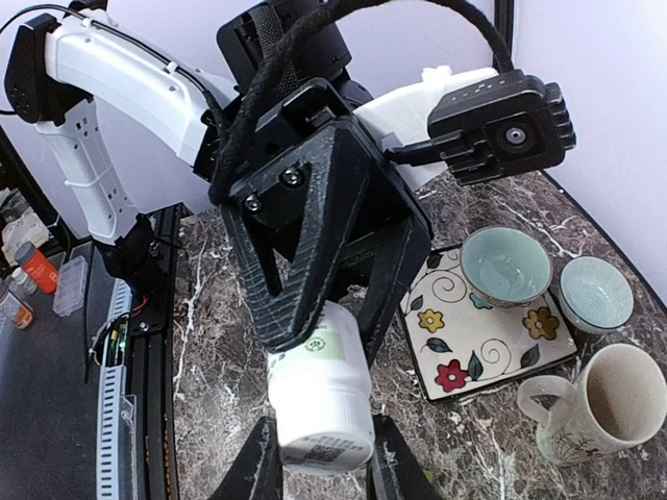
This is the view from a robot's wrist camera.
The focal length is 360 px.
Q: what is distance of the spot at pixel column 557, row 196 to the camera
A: I'd estimate 55.1 centimetres.
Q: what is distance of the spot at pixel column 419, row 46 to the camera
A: I'd estimate 58.5 centimetres.
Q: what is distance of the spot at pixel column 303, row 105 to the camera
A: I'd estimate 14.0 centimetres.
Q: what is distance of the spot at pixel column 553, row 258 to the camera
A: I'd estimate 46.4 centimetres.
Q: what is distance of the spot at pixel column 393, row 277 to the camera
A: I'd estimate 13.4 centimetres.
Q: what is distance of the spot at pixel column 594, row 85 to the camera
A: I'd estimate 42.2 centimetres.
